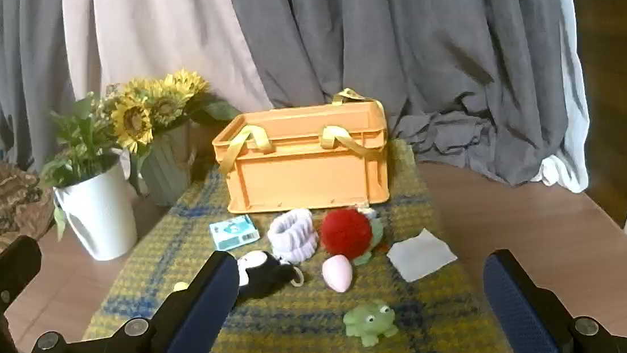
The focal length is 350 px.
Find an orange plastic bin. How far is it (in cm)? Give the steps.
Position in the image: (315, 155)
Edges: (217, 160), (386, 144)
Size in the image = √((386 - 217)² + (160 - 144)²) = 170 px
True size ≈ 28.1 cm
Distance = focal length × true size / size in the image = 350 × 28.1 / 170 = 57.9 cm
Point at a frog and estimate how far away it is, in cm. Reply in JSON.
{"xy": [372, 320], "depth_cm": 32.5}
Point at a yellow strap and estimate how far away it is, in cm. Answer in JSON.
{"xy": [261, 140], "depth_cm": 54.0}
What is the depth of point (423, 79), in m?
0.757
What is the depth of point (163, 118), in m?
0.547
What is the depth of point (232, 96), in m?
0.765
